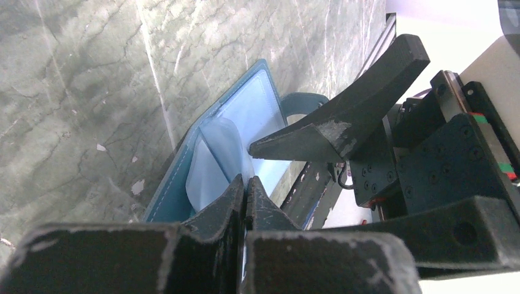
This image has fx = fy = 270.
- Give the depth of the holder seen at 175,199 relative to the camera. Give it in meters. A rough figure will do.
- Around 0.15 metres.
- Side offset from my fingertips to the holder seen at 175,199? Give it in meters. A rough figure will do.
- Left 0.04 metres.
